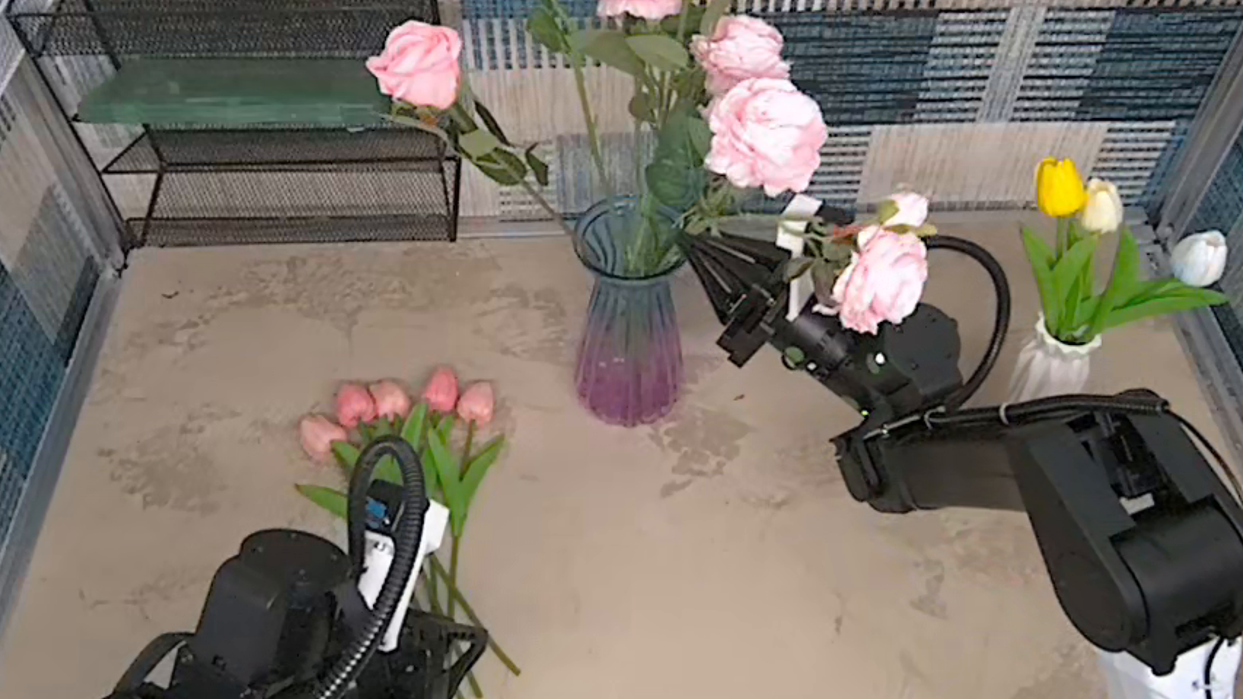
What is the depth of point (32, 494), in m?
1.082
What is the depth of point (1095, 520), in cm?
58.9
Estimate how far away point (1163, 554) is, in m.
0.579
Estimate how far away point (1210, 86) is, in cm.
113.9
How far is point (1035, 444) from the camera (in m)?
0.610
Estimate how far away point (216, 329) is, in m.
1.157
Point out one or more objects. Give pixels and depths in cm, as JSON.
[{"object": "yellow tulip", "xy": [1060, 191], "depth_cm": 83.3}, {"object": "green mat on shelf", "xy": [137, 92], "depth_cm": 100.3}, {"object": "cream white tulip", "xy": [1102, 208], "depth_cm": 83.2}, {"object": "white tulip bud", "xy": [1201, 257], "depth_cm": 78.4}, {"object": "black wire shelf rack", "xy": [220, 69], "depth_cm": 108.4}]
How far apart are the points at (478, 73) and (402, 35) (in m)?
0.395
